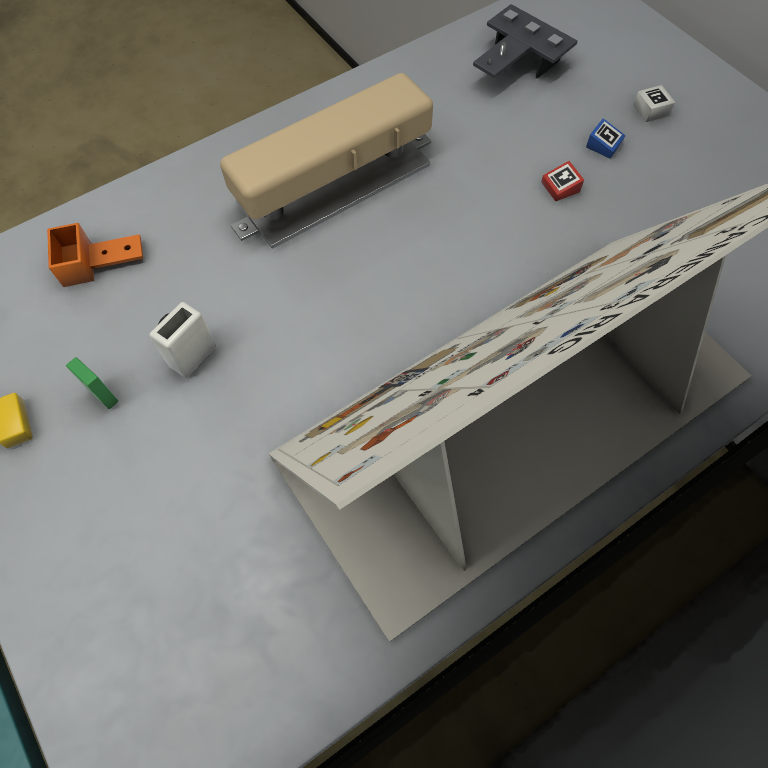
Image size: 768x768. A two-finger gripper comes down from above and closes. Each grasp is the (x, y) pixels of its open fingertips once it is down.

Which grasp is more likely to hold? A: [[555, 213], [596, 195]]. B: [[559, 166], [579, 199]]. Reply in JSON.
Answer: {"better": "B", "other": "misses"}

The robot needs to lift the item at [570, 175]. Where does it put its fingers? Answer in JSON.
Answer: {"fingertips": [[536, 195], [584, 173]]}

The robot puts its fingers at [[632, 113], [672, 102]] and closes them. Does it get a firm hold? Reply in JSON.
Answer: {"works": true}

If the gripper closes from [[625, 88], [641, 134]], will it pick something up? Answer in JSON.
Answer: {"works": false, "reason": "slips"}

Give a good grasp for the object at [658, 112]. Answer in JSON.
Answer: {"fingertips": [[637, 86], [660, 132]]}

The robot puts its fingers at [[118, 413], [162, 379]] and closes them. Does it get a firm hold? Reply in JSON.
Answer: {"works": false, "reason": "misses"}

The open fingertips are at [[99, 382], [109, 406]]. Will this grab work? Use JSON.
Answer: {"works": false, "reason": "finger_hits_object"}

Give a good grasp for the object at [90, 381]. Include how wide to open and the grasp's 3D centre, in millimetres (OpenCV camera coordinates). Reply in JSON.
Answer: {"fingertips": [[80, 399], [110, 373]], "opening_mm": 35, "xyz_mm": [-267, 3, 612]}

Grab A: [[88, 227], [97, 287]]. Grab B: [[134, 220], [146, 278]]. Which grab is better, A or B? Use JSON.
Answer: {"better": "A", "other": "off_balance"}

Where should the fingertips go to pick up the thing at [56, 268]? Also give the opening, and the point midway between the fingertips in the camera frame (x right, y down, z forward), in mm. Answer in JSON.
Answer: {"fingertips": [[74, 289], [94, 233]], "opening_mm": 73, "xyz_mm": [-314, -129, 694]}

